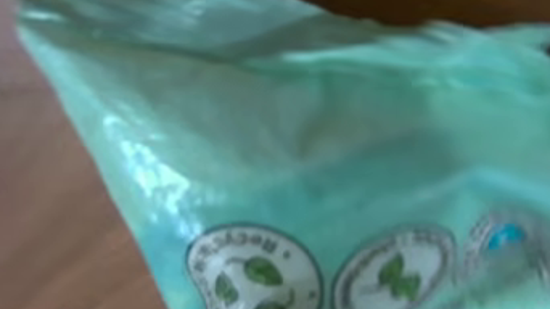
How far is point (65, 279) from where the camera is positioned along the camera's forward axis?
0.143 m

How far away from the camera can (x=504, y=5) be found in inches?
2.87

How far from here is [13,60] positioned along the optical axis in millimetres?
103

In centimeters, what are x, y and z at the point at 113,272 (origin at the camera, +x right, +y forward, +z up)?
(-4.2, 13.6, -3.1)

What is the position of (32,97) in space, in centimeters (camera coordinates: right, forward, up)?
(-4.8, 10.7, 1.1)

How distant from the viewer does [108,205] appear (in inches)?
4.73

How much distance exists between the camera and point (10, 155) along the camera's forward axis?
11.9cm

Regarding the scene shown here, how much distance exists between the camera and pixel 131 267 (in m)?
0.132

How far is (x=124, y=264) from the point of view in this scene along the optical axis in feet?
0.433

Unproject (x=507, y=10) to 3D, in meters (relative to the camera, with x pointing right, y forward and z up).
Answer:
(0.033, 0.073, 0.021)

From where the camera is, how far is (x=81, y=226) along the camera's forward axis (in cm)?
12.8

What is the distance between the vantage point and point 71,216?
12.7 centimetres
